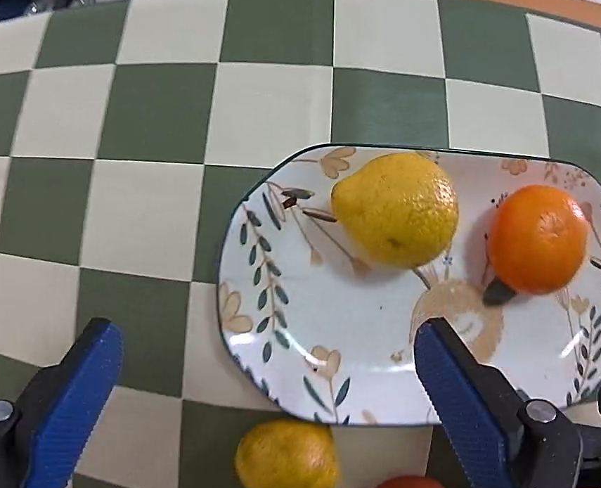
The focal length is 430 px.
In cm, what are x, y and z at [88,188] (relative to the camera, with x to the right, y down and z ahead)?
(-14.5, -3.6, 27.0)

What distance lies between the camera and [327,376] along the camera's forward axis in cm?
24.5

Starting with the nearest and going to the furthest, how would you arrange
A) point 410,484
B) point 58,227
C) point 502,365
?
point 410,484 < point 502,365 < point 58,227

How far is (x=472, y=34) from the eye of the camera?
280 millimetres

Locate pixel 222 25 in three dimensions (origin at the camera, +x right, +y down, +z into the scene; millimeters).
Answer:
(-55, -158, 282)

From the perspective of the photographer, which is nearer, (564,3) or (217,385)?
(217,385)

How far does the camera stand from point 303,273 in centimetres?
25.5

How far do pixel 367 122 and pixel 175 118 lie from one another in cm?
13.0

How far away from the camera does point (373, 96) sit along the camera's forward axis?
0.28 meters

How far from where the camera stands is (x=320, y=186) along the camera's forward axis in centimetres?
25.4

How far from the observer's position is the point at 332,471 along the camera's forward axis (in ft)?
0.69

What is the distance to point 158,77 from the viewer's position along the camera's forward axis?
0.28 m

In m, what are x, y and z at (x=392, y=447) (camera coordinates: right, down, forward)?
(0.060, 0.131, 0.251)

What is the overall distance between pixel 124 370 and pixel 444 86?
289 millimetres

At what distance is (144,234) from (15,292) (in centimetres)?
11.3

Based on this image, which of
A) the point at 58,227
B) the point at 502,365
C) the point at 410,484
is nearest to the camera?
the point at 410,484

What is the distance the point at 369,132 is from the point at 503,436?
22.7cm

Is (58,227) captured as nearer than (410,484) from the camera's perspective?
No

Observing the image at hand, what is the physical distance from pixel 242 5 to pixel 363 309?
23.1 centimetres

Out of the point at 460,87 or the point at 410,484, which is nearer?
the point at 410,484

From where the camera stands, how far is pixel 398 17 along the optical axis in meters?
0.28

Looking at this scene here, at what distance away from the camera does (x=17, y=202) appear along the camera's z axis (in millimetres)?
269

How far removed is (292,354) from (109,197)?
0.16 m
